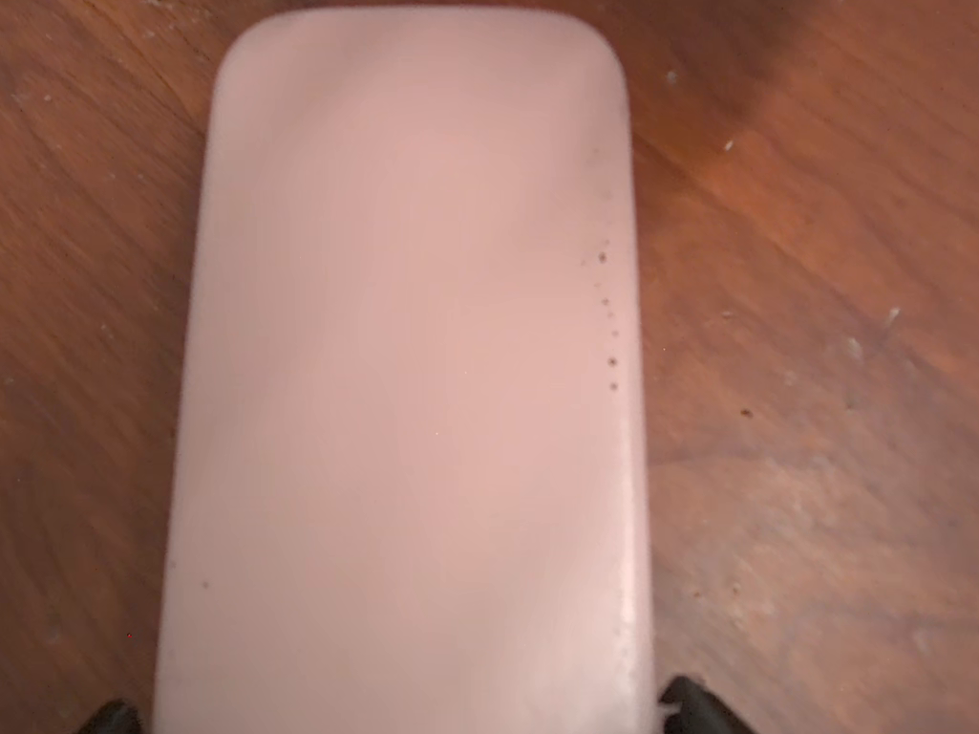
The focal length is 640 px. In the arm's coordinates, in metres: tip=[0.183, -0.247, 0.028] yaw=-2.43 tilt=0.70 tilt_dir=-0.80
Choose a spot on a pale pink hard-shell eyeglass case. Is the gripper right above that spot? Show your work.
Pale pink hard-shell eyeglass case: pixel (405, 409)
Where the gripper would land: (419, 703)
Gap right in the picture ≈ -0.001 m
Gap up in the picture ≈ 0.039 m
Picture right, in the arm's axes = (cos(yaw), sin(yaw)) = (cos(-2.43), sin(-2.43)) = (-0.757, -0.653)
Picture up, in the arm's axes = (-sin(yaw), cos(yaw)) = (0.653, -0.757)
Move = gap right · picture right + gap up · picture up = -0.001 · (-0.757, -0.653) + 0.039 · (0.653, -0.757) = (0.026, -0.029) m
New position = tip + move = (0.183, -0.247) + (0.026, -0.029) = (0.209, -0.276) m
Length of the move = √(0.026² + (-0.029)²) = 0.039 m
Lined up (within 0.02 m)? 0.039 ≥ 0.02, so no
